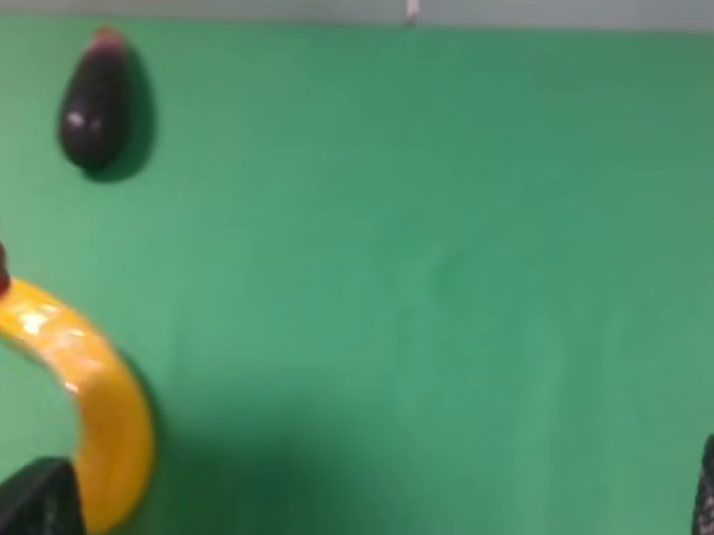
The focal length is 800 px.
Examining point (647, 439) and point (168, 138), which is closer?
point (647, 439)

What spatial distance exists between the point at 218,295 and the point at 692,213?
11.47 inches

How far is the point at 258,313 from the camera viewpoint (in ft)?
1.508

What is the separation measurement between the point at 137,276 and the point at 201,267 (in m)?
0.038

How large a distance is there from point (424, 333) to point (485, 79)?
232 millimetres

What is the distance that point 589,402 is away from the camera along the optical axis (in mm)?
412

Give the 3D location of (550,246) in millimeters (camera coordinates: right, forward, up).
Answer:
(116, 482, 13)

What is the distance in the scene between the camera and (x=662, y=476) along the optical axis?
0.384m

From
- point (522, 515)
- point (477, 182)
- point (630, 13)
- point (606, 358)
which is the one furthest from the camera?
point (630, 13)

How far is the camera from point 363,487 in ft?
1.275

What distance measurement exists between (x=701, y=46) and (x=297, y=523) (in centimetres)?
45.9

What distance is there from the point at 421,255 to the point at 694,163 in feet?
0.634

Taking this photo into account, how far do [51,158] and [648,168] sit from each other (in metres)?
0.398

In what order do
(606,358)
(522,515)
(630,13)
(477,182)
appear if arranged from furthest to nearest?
(630,13) → (477,182) → (606,358) → (522,515)

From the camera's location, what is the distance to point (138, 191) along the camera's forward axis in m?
0.528

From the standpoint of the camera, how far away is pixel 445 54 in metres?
0.610

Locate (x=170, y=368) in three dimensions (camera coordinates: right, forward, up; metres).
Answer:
(-0.102, 0.438, -0.055)

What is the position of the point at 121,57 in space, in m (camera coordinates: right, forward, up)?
(-0.165, 0.568, 0.147)

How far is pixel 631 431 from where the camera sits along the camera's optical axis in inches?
15.74

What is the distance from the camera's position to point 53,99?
597 millimetres

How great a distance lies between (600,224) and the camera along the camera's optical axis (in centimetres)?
49.1

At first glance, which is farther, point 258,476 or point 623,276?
point 623,276

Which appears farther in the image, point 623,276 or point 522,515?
point 623,276
